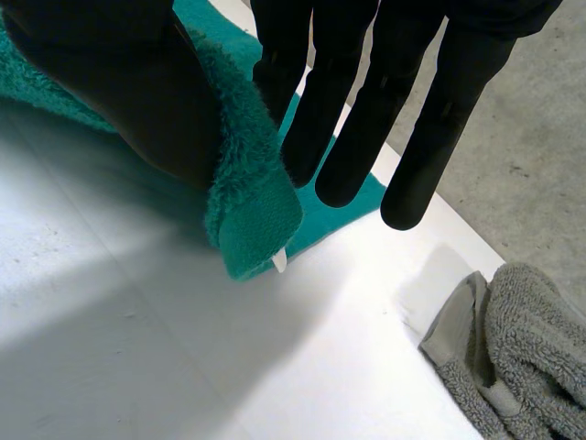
Pixel (179, 192) or pixel (543, 77): which one is nearer the camera?
=> Pixel (179, 192)
Pixel (125, 401) or pixel (189, 305): which one is nearer the camera?
=> Pixel (125, 401)
Pixel (294, 357) or pixel (478, 404): which one is nearer the camera?
=> Pixel (294, 357)
What depth does the camera see pixel (294, 389) at, in cm?
=> 17.5 centimetres
What distance is there between pixel (294, 389) and pixel (189, 305), in cm?
=> 6.5 centimetres
